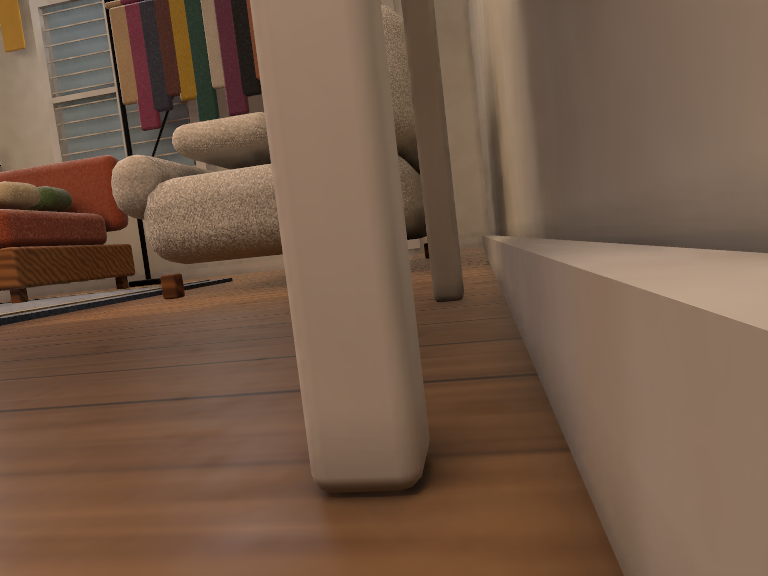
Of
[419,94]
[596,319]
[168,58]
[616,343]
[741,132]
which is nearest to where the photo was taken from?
[616,343]

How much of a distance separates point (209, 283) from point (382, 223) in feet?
8.751

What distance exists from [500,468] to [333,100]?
6.83 inches

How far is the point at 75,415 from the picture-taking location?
43.0 centimetres

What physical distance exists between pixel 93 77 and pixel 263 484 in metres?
5.709

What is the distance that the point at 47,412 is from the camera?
1.478ft

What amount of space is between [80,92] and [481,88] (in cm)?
389.6

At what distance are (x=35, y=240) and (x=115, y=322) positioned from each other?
2.307 meters

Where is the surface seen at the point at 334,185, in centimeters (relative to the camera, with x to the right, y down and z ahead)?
(-2.0, -4.1, 21.7)

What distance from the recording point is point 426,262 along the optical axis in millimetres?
2611

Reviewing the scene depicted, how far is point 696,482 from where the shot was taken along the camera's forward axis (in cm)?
9.3

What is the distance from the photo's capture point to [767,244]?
0.197 m

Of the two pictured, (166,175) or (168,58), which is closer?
(166,175)

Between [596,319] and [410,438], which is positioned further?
[410,438]

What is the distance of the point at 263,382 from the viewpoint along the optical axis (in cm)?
46.8

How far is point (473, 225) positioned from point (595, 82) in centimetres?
421.9

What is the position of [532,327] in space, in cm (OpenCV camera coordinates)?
(10.8, 2.9, 39.7)

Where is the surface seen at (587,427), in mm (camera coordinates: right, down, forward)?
(75, 51, 199)

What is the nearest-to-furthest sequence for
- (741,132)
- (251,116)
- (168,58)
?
(741,132)
(251,116)
(168,58)

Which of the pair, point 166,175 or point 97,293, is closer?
point 166,175

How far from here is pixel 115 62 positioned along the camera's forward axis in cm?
449.0

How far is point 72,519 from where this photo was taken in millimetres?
242

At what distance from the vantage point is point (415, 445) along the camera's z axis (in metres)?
0.227
